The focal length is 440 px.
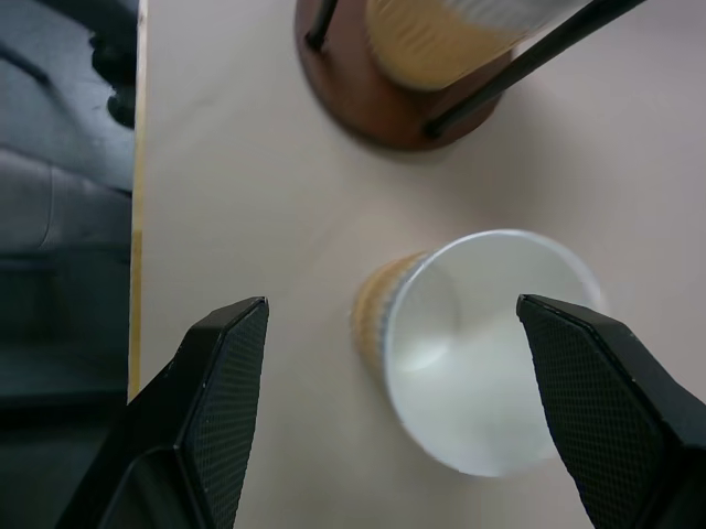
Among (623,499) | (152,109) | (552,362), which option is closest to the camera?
(623,499)

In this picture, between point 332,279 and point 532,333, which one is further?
point 332,279

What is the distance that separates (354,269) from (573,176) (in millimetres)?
134

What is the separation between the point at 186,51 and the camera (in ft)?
0.63

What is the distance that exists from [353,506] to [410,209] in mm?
146

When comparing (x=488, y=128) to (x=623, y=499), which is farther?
(x=488, y=128)

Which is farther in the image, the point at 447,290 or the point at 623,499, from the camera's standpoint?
the point at 447,290

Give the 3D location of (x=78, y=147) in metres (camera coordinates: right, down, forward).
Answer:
(-0.559, -0.255, 0.899)

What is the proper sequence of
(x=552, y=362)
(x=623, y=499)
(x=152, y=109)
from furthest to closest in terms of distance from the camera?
(x=152, y=109) → (x=552, y=362) → (x=623, y=499)

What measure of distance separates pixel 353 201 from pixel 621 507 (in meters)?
0.17

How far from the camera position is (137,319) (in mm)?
191

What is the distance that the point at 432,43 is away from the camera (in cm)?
16.3

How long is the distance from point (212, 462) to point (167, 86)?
178 millimetres

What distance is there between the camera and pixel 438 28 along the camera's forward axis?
151 mm

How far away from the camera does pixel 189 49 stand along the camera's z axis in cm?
19.3

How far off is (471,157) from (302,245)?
9.9 cm

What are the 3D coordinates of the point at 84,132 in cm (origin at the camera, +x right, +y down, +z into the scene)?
(-54.9, -28.5, 90.0)

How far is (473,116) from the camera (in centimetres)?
22.0

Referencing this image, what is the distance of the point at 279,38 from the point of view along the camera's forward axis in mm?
201

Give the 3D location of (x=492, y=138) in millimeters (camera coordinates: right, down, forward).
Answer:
(76, -68, 226)

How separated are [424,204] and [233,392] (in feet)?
0.54

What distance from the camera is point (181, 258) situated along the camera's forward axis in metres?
0.19

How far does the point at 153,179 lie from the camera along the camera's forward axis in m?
0.19
